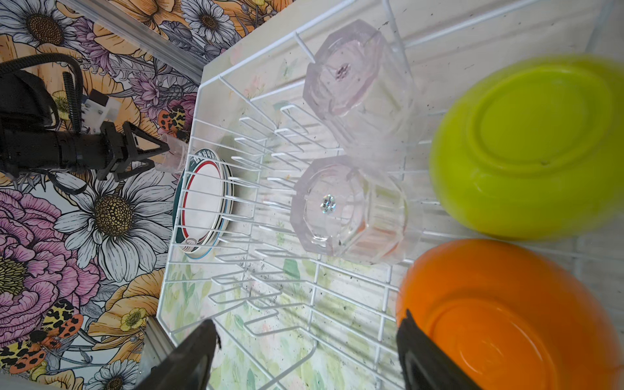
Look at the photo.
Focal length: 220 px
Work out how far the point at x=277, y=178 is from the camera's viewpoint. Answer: About 14.0 in from the camera.
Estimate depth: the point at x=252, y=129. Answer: Roughly 17.2 in.
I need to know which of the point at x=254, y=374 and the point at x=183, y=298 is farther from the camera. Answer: I'd go with the point at x=183, y=298.
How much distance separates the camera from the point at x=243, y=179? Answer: The point at x=243, y=179 sits about 16.1 in away.
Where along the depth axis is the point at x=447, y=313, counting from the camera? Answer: The camera is 4.9 in from the point at x=447, y=313.
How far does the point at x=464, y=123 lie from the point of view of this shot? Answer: Looks like 5.2 in.
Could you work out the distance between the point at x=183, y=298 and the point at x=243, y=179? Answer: ~12.9 in
